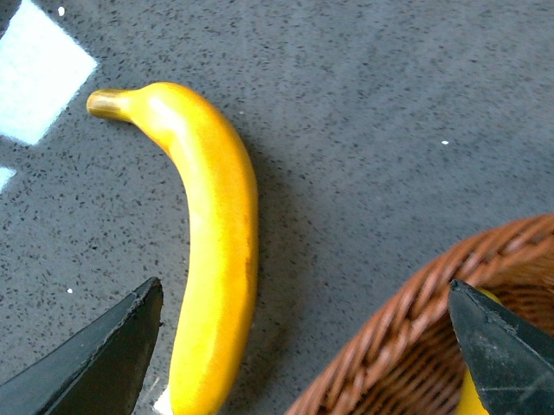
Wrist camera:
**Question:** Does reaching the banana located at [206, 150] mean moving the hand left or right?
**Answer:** Left

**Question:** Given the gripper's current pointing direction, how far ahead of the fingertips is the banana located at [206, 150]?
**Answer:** 3.2 in

